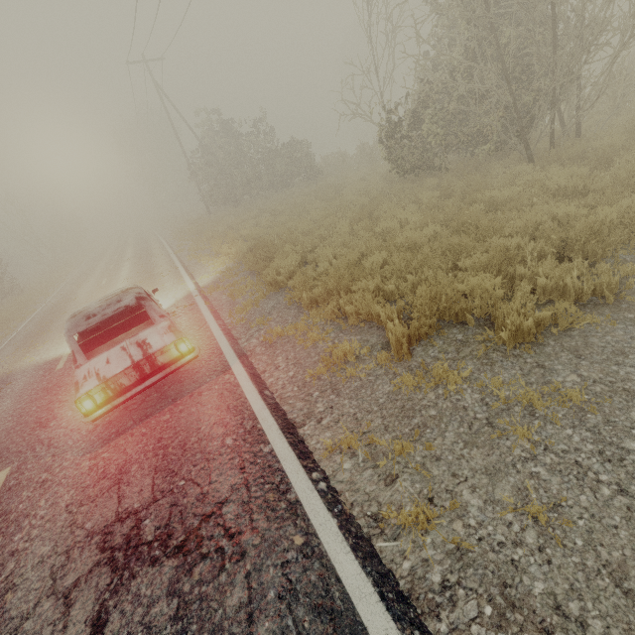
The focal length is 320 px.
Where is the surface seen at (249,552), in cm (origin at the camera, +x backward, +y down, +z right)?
(-267, 197, -57)

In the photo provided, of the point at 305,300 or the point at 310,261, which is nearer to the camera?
the point at 305,300

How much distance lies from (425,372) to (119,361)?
4286 mm

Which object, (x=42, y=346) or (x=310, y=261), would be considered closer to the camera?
(x=310, y=261)

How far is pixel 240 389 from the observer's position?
473cm

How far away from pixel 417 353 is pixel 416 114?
36.4 ft

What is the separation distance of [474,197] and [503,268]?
3713 millimetres

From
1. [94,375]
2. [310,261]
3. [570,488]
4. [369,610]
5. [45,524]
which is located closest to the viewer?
[369,610]

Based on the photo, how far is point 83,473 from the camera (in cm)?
412

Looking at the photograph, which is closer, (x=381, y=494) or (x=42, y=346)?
(x=381, y=494)

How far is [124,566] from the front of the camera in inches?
113

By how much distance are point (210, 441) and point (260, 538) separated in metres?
1.51

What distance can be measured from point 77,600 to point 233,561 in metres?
1.43

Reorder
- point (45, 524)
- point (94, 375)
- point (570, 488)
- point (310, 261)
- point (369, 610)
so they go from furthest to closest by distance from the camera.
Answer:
point (310, 261)
point (94, 375)
point (45, 524)
point (570, 488)
point (369, 610)

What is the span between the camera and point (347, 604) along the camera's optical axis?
219cm

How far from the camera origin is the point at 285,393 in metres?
4.52

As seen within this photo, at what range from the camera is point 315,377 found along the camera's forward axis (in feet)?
15.3

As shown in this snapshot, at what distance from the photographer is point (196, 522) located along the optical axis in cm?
305

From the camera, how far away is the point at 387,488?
9.55 feet

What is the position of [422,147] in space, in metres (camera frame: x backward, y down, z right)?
(-11.98, -6.42, 3.95)

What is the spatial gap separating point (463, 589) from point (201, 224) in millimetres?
23119

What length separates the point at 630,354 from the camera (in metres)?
3.33
